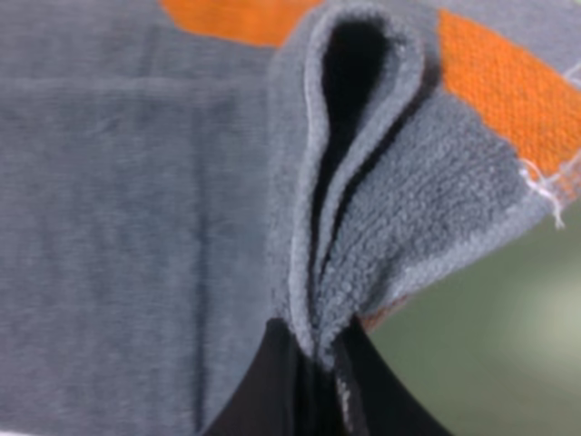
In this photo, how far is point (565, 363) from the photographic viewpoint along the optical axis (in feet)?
0.78

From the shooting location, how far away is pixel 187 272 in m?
0.23

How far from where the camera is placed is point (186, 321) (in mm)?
231

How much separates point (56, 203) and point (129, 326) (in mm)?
59

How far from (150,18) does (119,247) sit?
96 mm

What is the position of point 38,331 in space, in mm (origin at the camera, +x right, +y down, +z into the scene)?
(-105, 47, 232)

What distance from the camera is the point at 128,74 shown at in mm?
230

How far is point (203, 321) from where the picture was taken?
0.23 meters

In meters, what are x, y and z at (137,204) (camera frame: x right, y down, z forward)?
(-0.064, -0.006, 0.230)

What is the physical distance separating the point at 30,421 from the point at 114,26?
0.548 ft

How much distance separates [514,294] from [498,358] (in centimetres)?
2.8

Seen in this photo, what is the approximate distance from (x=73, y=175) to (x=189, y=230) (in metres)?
0.05

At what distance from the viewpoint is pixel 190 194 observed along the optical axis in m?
0.23

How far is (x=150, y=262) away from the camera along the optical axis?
0.758 ft

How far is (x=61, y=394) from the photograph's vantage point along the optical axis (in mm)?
232

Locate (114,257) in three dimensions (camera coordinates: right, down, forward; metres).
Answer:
(-0.074, 0.016, 0.232)

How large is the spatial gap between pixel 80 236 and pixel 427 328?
0.15 metres

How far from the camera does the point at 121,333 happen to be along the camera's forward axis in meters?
0.23
